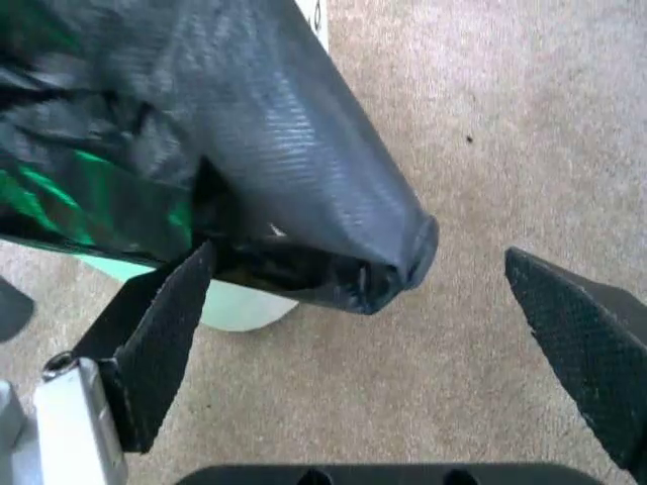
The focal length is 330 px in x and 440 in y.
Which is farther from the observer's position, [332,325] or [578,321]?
[332,325]

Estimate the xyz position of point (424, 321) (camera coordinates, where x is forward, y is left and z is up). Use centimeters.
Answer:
(32.0, -10.1, -5.7)

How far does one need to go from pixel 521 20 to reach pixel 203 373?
504mm

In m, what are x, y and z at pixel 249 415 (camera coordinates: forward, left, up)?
(0.319, 0.069, -0.125)

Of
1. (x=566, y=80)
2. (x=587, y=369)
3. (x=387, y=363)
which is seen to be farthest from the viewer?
(x=566, y=80)

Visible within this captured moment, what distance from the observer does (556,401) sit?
10.98 inches

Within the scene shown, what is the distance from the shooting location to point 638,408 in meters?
0.07

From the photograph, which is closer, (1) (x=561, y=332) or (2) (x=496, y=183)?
(1) (x=561, y=332)

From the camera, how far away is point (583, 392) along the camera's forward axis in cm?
8.6

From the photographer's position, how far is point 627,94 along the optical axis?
1.194ft

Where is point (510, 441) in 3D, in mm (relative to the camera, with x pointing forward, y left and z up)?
(275, -161, -125)

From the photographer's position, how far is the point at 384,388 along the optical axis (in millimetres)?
306

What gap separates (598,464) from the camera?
0.26m

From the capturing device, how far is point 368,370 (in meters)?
0.31

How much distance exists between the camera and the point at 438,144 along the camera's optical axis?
0.38 metres

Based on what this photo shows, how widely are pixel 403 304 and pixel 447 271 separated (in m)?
0.05

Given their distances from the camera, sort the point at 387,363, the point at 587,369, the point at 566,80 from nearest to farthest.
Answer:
the point at 587,369 → the point at 387,363 → the point at 566,80

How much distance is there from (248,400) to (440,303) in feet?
0.67

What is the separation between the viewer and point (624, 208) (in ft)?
1.06

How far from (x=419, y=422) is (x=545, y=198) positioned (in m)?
0.22

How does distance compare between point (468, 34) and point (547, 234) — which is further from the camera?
point (468, 34)

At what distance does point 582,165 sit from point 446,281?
179 mm

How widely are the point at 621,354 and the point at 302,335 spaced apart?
28.1 centimetres
